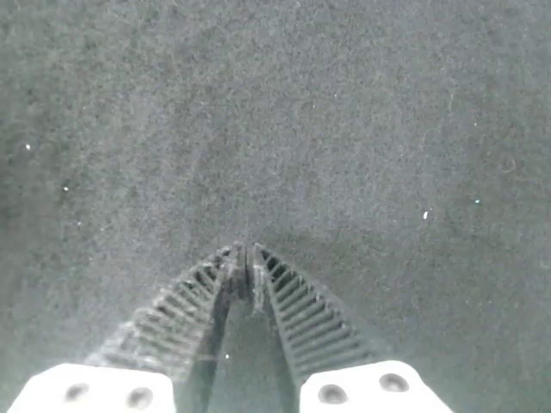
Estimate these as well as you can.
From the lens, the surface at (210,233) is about 14.9 cm away.
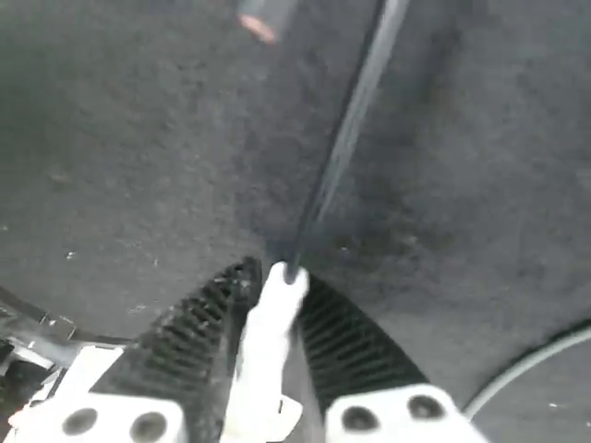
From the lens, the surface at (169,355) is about 9.0 cm away.
